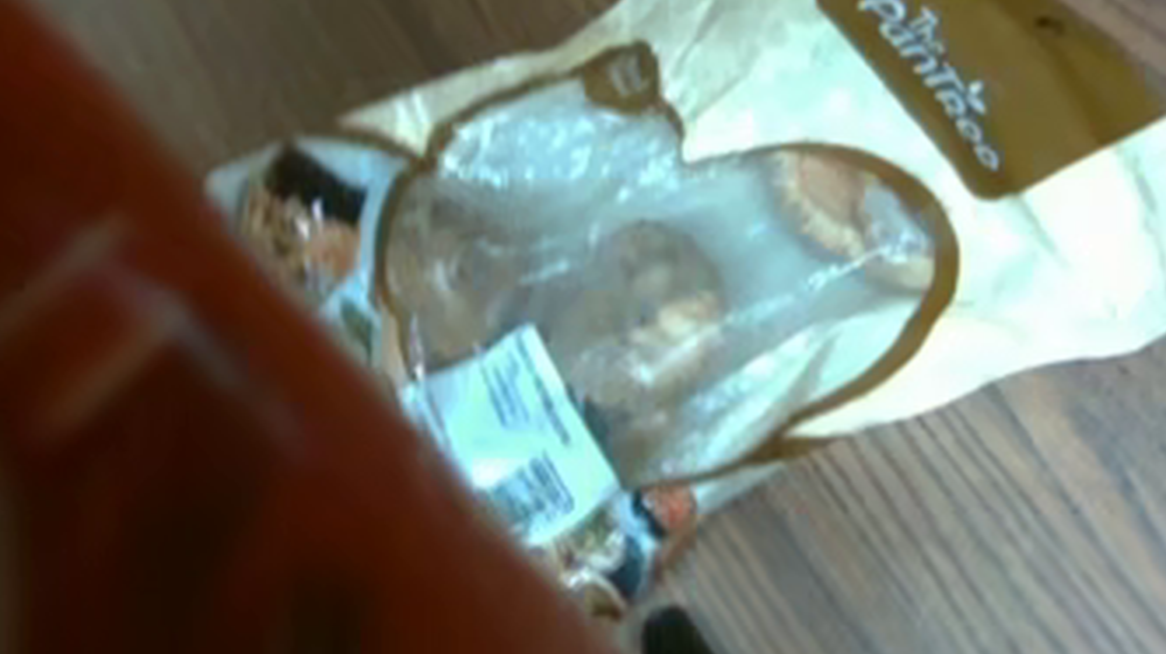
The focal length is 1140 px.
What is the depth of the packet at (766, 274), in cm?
30.5
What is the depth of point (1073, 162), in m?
0.268
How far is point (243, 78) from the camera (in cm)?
34.5
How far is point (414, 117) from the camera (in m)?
0.303
